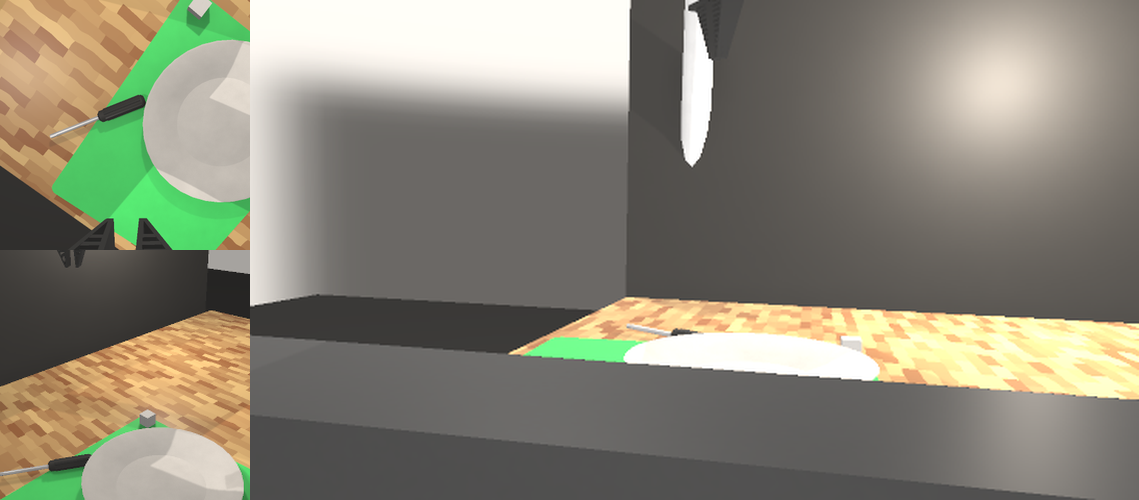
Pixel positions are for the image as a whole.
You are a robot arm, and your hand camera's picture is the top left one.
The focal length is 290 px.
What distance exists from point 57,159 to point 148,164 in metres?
0.139

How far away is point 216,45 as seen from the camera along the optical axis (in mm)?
363

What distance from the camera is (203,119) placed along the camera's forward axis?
403 mm

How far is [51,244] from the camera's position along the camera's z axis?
1353mm

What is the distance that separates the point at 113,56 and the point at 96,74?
0.112 feet

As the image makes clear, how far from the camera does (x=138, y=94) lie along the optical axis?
1.348 ft

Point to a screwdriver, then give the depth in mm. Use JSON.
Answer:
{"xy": [109, 113], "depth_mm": 403}

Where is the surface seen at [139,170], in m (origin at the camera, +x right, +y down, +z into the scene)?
(0.022, 0.070, 0.434)

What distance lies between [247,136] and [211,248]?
0.193 metres

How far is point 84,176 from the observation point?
446 mm

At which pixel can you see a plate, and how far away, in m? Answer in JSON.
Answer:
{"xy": [225, 120], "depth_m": 0.399}

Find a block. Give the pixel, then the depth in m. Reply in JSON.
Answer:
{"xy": [199, 6], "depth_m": 0.358}

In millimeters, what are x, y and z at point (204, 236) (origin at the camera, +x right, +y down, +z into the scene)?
(126, 178, 443)

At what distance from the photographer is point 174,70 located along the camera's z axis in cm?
37.8

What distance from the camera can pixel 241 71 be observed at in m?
0.379

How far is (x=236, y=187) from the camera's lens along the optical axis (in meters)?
0.404
